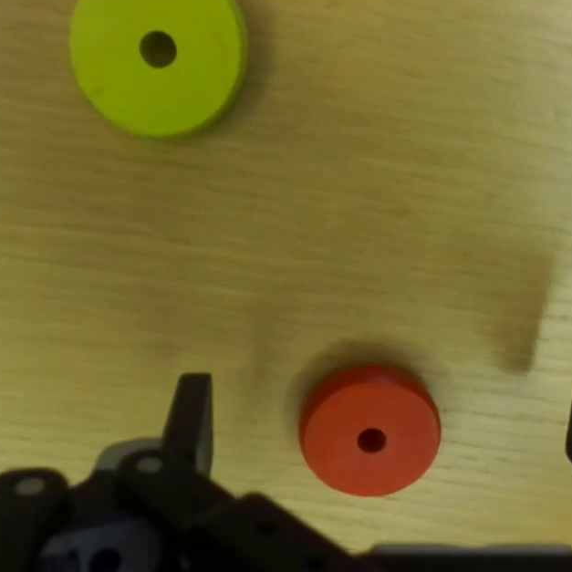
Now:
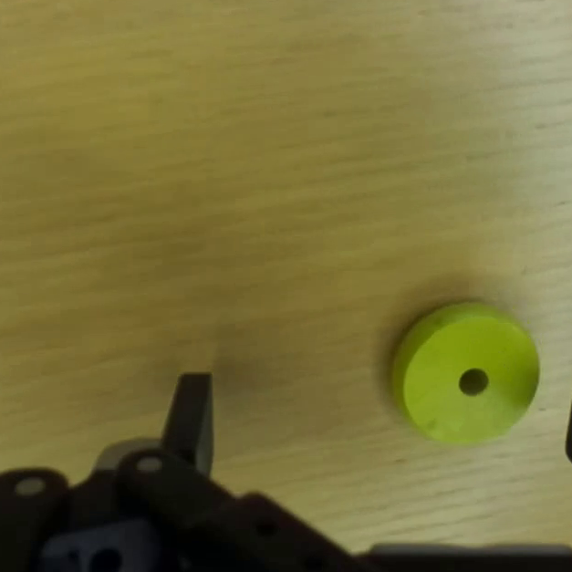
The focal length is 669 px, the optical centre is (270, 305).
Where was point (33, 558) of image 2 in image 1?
on the gripper
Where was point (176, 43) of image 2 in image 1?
out of view
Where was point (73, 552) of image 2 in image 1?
on the gripper
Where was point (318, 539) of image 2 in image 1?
on the gripper
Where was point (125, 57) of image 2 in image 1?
out of view
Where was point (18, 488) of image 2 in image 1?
on the gripper
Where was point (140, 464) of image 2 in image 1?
on the gripper
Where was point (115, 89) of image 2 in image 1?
out of view
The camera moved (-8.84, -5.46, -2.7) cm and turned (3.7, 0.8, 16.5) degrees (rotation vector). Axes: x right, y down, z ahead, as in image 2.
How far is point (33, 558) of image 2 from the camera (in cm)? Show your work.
In image 1: it moves with the camera, so can't triangulate
Estimated depth ≈ 9.2 cm
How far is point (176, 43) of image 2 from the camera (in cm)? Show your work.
In image 1: out of view, so can't triangulate
Estimated depth ≈ 14.5 cm
